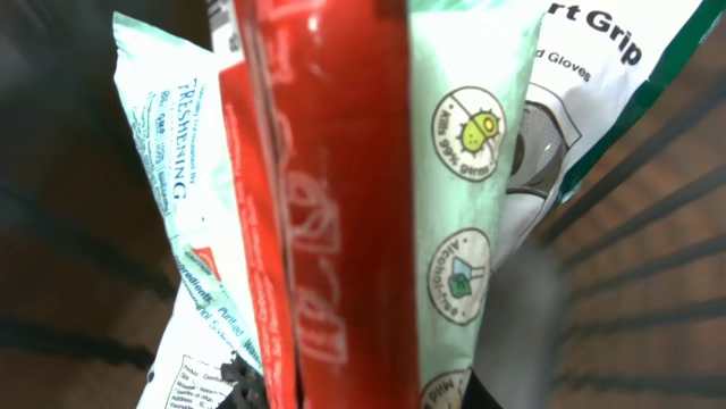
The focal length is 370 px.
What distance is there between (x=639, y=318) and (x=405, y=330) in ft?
1.258

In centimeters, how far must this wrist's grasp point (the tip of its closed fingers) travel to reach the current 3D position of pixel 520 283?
30.3

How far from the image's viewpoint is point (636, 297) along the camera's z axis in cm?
34.9

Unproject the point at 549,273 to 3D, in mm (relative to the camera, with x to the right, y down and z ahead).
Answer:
(182, 67, 360)

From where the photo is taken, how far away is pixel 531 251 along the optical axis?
14.56 inches

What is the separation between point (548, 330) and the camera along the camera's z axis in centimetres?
33.5

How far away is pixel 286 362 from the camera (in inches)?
2.46

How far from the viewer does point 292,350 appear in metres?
0.062

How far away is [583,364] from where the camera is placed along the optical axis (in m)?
0.322

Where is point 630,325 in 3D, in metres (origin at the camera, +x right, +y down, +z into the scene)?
(0.246, 0.111, 0.337)

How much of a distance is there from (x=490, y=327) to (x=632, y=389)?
0.412 ft

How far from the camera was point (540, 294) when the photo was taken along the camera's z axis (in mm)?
350

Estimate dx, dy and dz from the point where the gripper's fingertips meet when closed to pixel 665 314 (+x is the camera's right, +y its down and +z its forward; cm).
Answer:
(28.4, 6.8, 24.7)

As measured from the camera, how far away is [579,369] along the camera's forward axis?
319mm

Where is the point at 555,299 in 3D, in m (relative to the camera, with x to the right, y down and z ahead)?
(0.182, 0.090, 0.349)

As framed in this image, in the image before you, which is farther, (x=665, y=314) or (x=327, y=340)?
(x=665, y=314)

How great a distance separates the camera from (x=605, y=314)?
342 mm

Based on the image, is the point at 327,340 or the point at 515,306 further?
the point at 515,306

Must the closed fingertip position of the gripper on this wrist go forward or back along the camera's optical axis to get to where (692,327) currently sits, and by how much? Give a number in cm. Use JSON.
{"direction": "forward", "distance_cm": 24.1}

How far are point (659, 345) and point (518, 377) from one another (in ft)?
0.444

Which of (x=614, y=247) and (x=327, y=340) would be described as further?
(x=614, y=247)

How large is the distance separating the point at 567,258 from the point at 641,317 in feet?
0.262

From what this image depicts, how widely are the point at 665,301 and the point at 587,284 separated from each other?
0.237 ft

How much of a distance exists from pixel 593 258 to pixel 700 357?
11.5 cm
